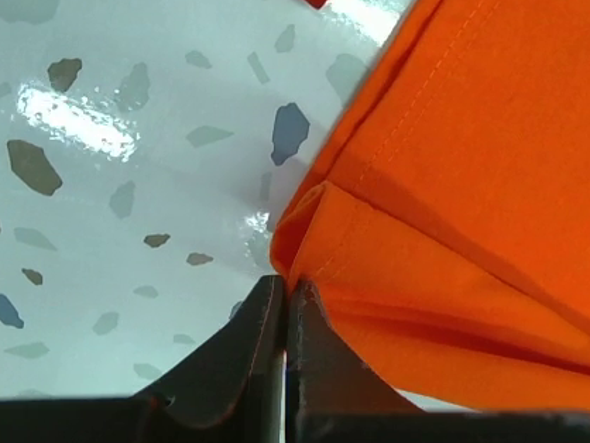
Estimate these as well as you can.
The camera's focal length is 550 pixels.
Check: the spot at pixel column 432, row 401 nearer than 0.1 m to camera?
no
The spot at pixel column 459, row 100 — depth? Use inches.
Maybe 7.4 in.
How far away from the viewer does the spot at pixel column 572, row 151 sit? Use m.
Around 0.200 m.
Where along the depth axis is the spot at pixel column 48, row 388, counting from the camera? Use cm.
Roughly 21.5 cm.
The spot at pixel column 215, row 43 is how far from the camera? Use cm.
Its depth is about 17.5 cm.
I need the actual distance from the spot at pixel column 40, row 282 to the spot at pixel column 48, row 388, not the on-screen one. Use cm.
I get 4.5 cm.
